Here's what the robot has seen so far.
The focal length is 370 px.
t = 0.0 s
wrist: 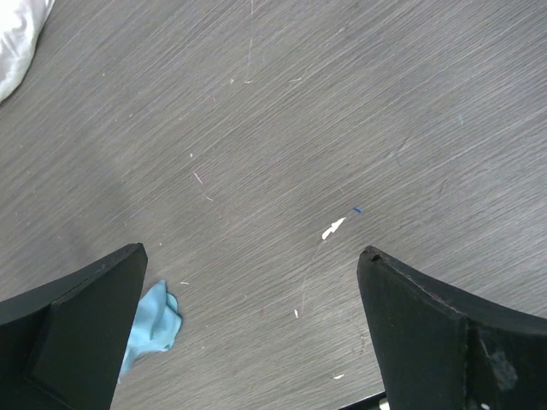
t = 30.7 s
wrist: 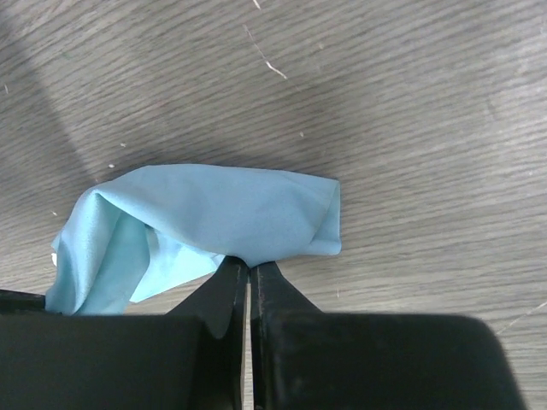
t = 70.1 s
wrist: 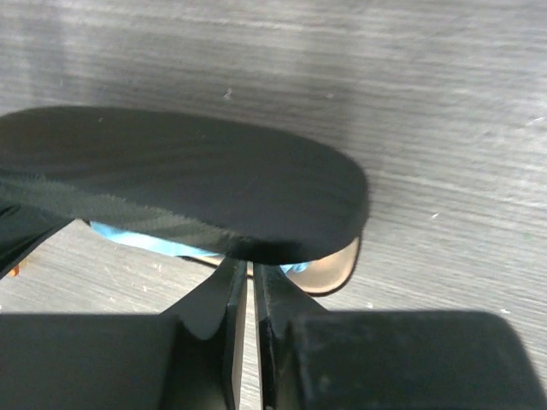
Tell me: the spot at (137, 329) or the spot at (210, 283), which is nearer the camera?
The spot at (137, 329)

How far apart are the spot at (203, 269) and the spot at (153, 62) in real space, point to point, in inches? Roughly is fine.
4 inches

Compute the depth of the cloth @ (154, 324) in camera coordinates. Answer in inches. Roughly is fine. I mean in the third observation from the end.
15 inches

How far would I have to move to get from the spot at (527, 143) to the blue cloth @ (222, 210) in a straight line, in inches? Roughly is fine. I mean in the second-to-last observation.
4 inches

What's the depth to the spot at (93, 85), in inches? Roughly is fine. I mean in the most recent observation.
7 inches

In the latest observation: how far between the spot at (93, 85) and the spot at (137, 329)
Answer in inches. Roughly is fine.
7 inches

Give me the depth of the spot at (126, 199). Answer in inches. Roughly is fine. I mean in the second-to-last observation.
5 inches

